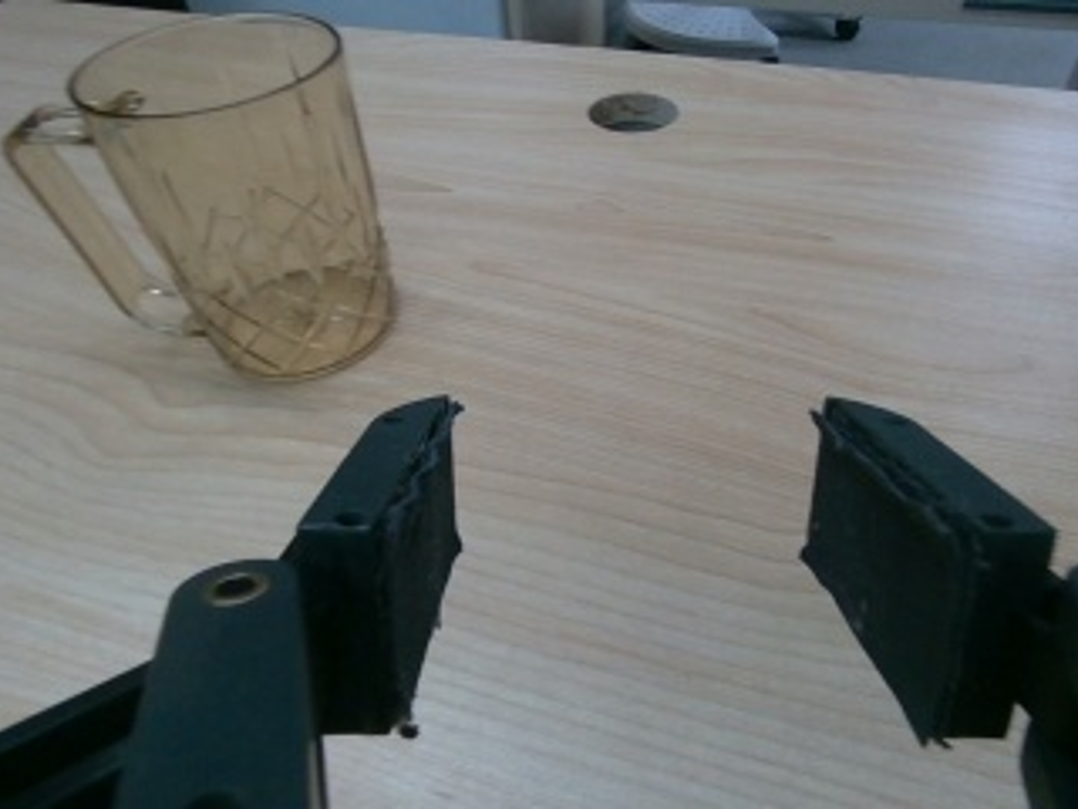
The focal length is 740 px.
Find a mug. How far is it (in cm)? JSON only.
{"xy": [281, 278], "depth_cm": 23.7}
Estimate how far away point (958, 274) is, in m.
0.288
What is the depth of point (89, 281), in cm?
31.1
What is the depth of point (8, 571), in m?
0.210
